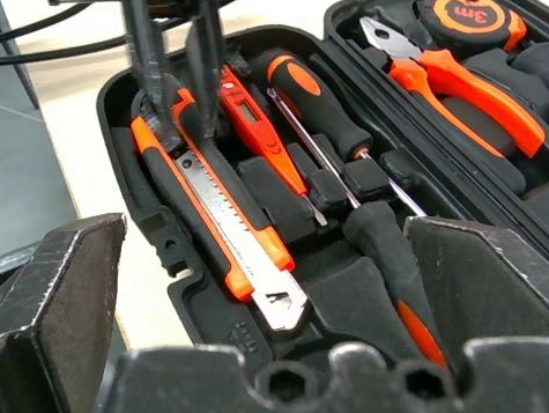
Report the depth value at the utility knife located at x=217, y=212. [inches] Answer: 8.1
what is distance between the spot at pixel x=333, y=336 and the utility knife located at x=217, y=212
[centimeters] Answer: 7.2
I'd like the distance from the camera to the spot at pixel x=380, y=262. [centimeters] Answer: 20.0
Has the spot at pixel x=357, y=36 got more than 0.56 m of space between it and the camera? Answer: No
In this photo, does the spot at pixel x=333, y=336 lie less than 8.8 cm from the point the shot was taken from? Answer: No
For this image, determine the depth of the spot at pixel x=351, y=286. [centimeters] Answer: 19.1
